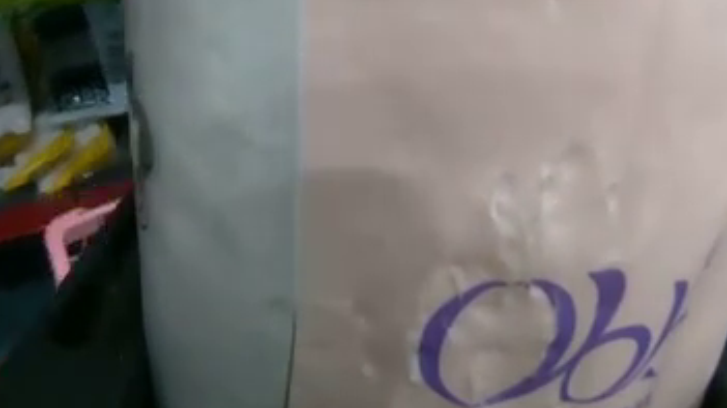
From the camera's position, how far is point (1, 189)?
0.788 m

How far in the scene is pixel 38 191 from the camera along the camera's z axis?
80.3 centimetres

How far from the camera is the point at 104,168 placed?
0.820 meters

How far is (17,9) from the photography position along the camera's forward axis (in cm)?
80.5

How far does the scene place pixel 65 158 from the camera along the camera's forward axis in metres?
0.799

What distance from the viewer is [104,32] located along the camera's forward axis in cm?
80.9
